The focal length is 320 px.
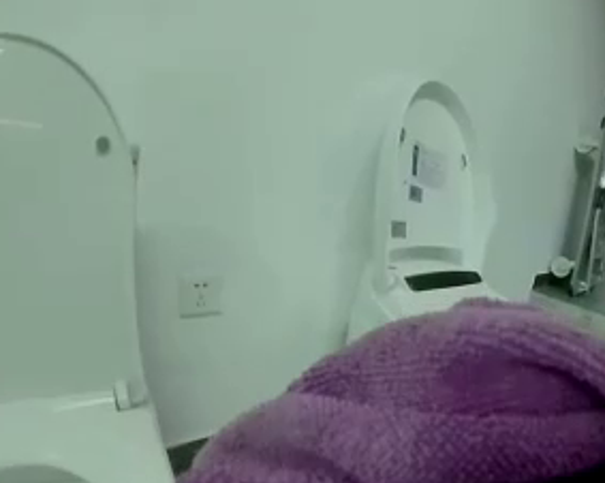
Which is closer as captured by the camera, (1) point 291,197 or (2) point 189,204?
(2) point 189,204

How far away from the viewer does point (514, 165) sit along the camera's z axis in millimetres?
1148

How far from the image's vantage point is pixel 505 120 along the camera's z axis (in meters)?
1.061

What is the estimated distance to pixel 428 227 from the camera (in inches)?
32.83

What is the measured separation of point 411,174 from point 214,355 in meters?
0.639

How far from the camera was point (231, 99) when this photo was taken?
2.165 feet

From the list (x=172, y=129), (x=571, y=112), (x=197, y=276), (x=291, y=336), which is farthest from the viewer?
(x=571, y=112)

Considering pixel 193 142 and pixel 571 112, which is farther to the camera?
pixel 571 112

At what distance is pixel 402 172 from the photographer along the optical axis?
0.784 metres

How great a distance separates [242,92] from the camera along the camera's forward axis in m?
0.666

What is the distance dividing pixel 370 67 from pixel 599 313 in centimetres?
168.2

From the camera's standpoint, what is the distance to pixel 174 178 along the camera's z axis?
64.6cm

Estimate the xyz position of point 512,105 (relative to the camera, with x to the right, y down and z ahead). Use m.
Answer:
(0.779, -0.582, 1.059)

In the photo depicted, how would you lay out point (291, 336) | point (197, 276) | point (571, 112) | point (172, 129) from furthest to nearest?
1. point (571, 112)
2. point (291, 336)
3. point (197, 276)
4. point (172, 129)

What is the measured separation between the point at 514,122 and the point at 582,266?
1037 millimetres

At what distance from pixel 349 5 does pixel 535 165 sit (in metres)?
1.135

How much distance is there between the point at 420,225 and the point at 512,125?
0.725 meters

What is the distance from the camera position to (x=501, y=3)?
904 millimetres

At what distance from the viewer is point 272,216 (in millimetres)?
746

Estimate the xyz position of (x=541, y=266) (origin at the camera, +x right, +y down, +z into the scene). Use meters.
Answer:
(1.328, 0.125, 1.474)

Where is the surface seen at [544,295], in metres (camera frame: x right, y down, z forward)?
(1.327, 0.304, 1.441)

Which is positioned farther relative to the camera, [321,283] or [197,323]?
[321,283]

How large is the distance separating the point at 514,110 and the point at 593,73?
1.099m
